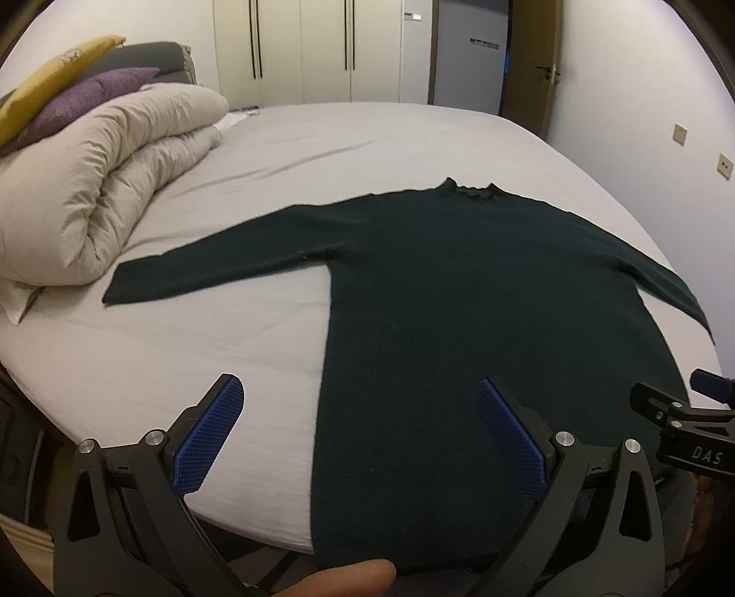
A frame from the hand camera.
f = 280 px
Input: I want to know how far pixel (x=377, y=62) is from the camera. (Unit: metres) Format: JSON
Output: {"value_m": 1.765}
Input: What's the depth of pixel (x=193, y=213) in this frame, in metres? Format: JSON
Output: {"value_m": 0.499}
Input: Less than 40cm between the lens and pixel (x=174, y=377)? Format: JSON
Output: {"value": true}
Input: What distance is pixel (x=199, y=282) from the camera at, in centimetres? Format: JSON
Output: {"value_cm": 33.6}
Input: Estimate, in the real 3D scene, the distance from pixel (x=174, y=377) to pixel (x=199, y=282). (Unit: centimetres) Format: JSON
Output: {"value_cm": 13.7}
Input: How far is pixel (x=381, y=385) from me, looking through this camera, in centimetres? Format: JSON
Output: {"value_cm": 24.8}
